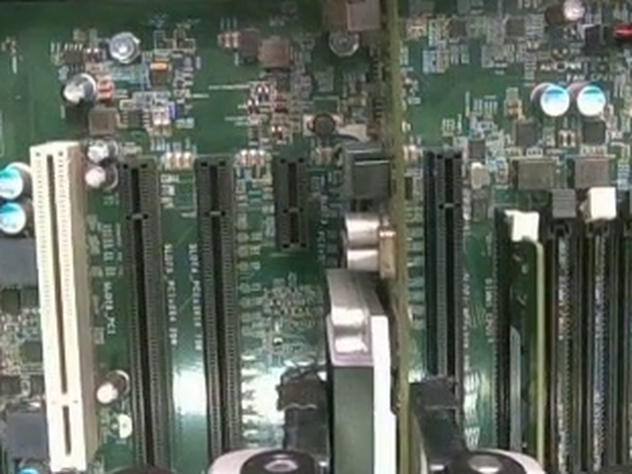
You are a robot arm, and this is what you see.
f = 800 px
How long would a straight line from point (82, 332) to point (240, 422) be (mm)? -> 51 mm.
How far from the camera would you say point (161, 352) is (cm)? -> 22.7 cm.
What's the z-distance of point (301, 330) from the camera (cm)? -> 22.7 cm.
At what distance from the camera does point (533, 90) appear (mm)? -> 215 mm.
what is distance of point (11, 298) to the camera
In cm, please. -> 22.3 cm.
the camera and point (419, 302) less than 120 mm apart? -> No.
